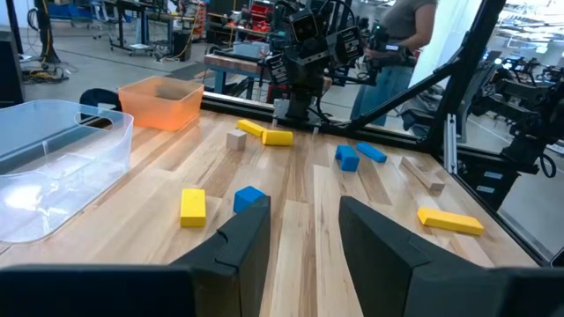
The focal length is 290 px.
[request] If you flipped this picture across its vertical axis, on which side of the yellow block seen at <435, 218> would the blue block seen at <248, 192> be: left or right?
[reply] Right
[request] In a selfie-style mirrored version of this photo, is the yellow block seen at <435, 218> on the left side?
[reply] Yes
